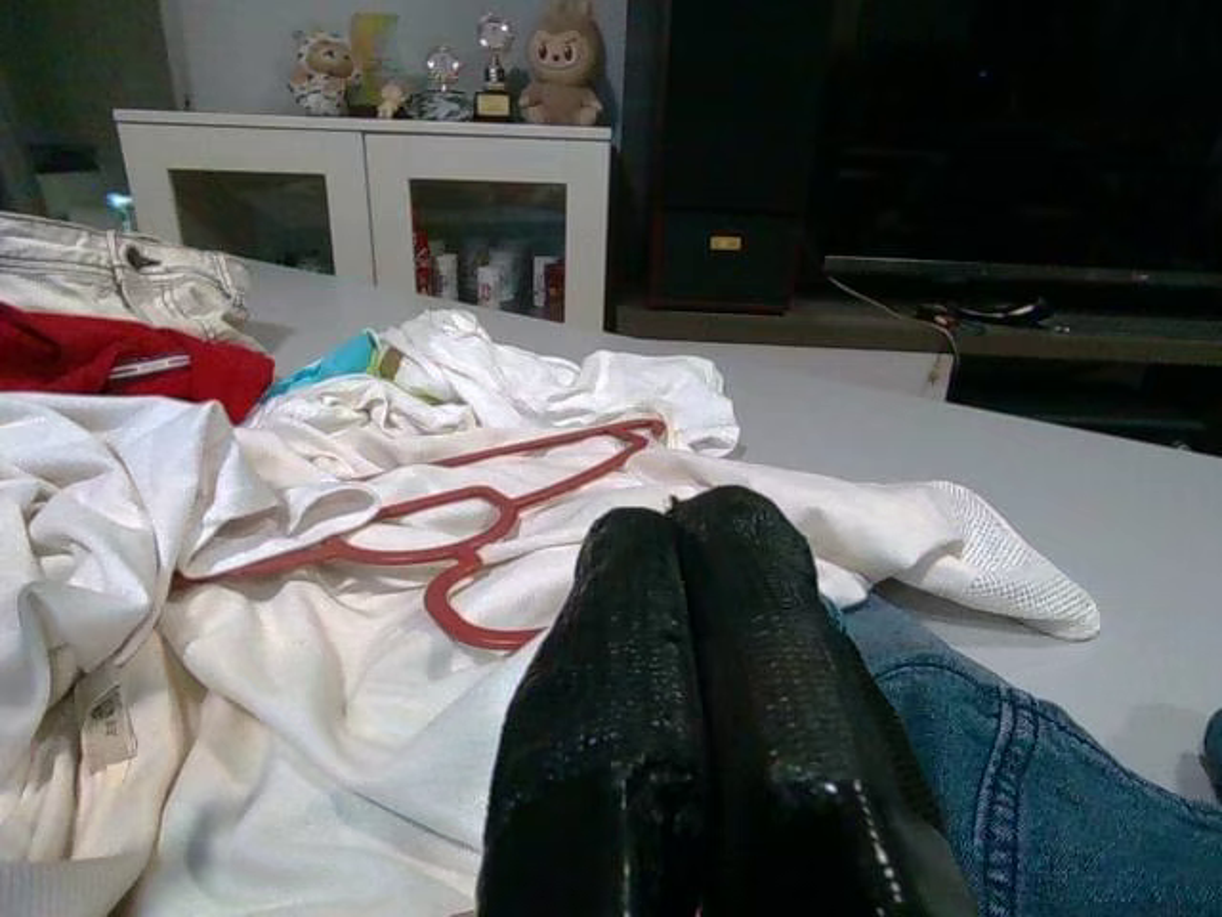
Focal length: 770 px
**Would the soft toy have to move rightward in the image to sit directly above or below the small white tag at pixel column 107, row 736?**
no

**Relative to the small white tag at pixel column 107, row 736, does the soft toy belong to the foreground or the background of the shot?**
the background

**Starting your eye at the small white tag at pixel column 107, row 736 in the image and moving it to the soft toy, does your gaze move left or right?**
right

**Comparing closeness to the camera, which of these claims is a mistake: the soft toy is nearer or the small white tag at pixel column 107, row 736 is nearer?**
the soft toy is nearer

